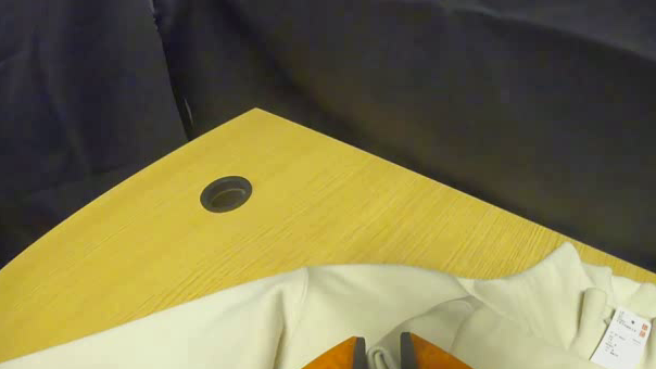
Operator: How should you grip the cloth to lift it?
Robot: Pinch a fold gently, then lift slowly.
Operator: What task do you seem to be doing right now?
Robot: I seem to be handling a piece of cream-colored fabric, perhaps a garment, on a table.
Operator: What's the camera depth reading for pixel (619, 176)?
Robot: roughly 8.0 inches
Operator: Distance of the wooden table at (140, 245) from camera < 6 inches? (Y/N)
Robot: N
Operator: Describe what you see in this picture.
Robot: A cream-colored cloth with a white tag lies on a light wooden table with a dark-rimmed round hole, with dark fabric behind it and orange and black gripper fingers at the bottom edge.
